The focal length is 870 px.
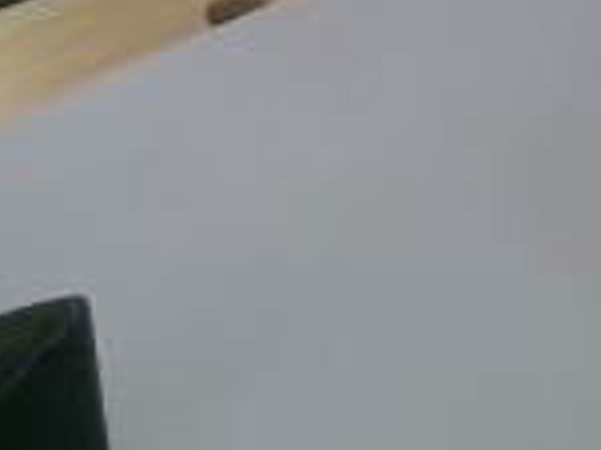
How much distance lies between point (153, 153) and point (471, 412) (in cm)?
20.7

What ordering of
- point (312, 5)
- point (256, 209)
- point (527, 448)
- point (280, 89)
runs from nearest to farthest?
point (527, 448), point (256, 209), point (280, 89), point (312, 5)

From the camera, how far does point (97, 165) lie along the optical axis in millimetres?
445

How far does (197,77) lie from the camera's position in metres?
0.50

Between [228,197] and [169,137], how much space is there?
5.0cm

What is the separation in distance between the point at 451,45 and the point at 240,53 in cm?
13.3

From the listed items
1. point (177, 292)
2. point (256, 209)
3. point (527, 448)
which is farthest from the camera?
point (256, 209)

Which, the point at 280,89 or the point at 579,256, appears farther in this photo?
the point at 280,89

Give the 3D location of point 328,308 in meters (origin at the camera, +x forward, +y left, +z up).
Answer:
(0.400, -0.014, -0.039)

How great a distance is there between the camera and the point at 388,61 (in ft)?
1.73

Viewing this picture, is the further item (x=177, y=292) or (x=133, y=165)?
(x=133, y=165)

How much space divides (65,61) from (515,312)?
29.6 centimetres

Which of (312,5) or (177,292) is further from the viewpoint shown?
(312,5)

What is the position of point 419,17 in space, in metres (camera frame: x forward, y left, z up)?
(0.562, -0.078, 0.134)

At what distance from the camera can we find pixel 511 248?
437mm

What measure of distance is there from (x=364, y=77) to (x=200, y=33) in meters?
0.10

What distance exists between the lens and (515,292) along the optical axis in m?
0.42

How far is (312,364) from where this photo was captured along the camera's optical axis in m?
0.38

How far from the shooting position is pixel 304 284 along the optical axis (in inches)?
16.09

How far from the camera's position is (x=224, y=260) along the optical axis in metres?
0.41

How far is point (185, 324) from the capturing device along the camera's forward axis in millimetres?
388

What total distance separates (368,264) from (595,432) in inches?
5.23

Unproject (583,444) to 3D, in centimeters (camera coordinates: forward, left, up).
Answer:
(36.4, -12.5, -9.7)
